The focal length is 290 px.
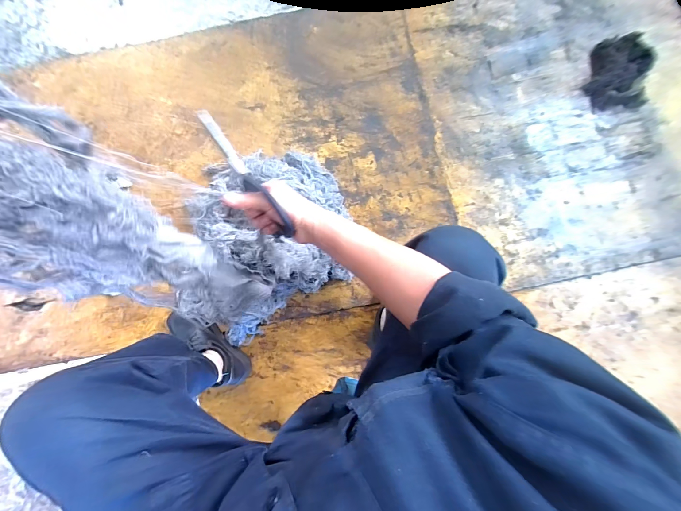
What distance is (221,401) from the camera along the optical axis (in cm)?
79.6

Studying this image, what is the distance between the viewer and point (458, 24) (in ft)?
3.452

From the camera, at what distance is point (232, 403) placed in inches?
31.34

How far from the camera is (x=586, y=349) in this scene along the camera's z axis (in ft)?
2.673

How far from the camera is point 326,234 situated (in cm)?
37.5

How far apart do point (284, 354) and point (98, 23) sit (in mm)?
1276

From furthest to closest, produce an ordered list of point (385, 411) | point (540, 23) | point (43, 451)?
1. point (540, 23)
2. point (43, 451)
3. point (385, 411)

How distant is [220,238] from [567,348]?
67.6 cm

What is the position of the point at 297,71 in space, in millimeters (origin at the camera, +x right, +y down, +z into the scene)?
(-145, -617, 983)

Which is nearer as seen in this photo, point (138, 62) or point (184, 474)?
point (184, 474)

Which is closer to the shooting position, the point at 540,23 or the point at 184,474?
the point at 184,474

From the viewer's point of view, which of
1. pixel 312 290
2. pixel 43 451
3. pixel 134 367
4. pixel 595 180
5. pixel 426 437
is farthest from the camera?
pixel 595 180

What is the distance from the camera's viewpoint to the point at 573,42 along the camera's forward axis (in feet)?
3.493

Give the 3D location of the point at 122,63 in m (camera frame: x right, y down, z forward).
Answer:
(-0.725, -0.640, 0.977)

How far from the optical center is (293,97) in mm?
974

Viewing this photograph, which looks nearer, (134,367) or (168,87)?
(134,367)

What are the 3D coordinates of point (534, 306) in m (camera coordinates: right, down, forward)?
(0.553, 0.146, 0.838)

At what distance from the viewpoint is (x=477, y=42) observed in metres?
1.035

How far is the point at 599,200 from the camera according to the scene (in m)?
0.938

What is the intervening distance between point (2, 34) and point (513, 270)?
1828mm

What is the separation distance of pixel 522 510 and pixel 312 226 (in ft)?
1.025

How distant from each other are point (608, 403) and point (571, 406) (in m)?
0.035

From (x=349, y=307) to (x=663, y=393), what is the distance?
85.5 cm
